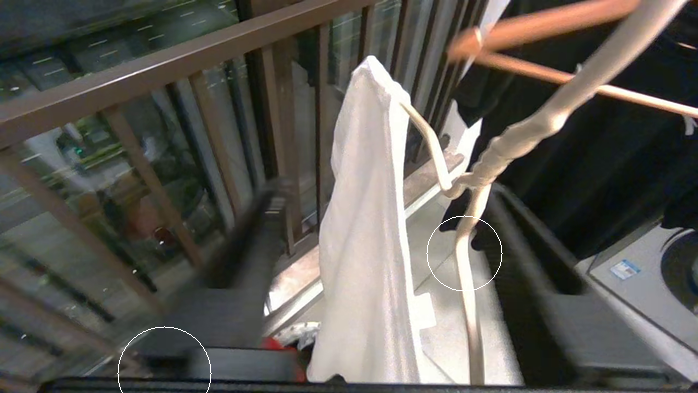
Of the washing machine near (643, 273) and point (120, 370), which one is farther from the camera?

washing machine near (643, 273)

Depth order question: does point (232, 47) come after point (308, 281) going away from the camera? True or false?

False.

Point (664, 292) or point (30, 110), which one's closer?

point (30, 110)

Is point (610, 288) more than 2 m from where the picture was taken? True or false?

False.

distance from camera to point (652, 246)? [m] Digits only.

1.23

